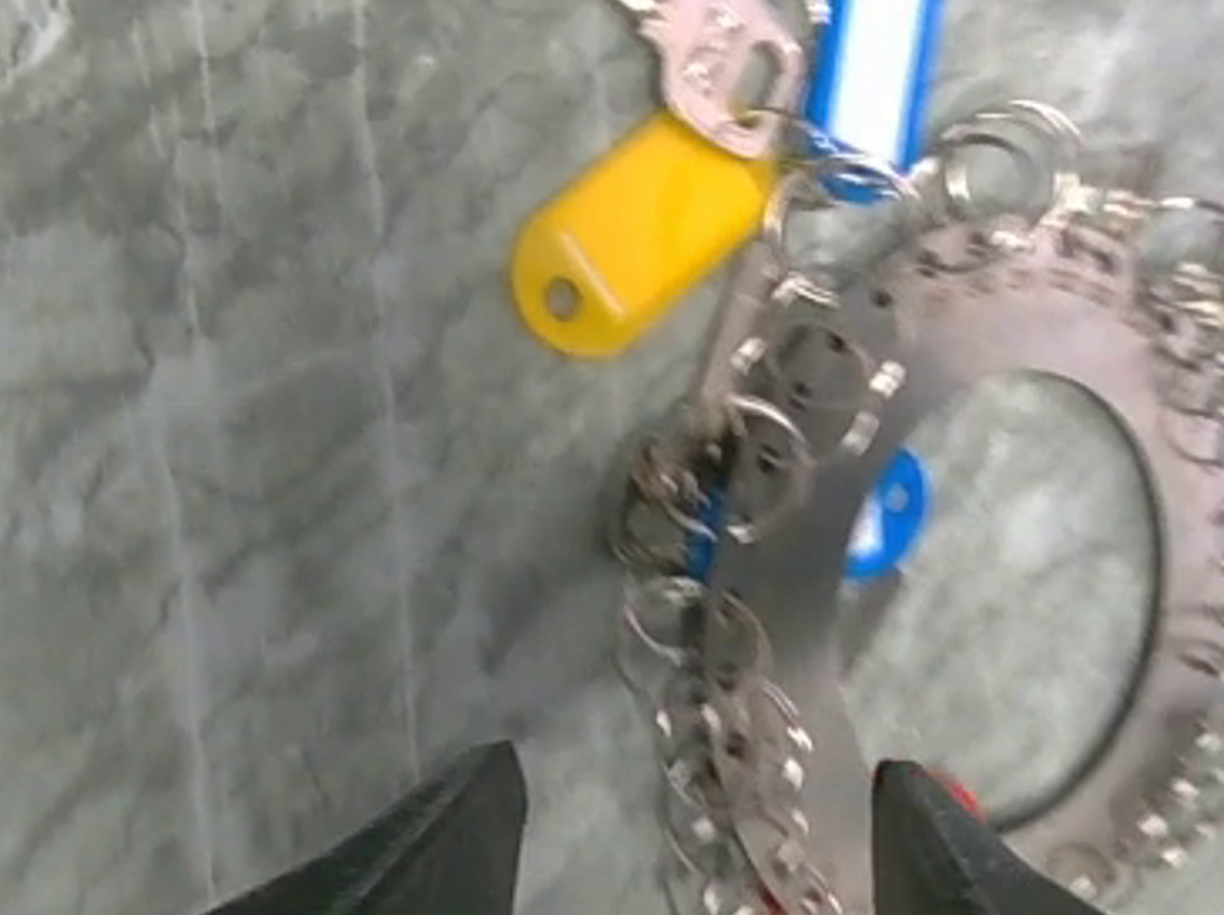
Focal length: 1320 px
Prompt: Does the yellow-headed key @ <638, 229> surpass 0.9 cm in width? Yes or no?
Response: Yes

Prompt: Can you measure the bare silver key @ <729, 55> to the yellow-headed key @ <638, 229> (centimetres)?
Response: Around 3.1 cm, point to point.

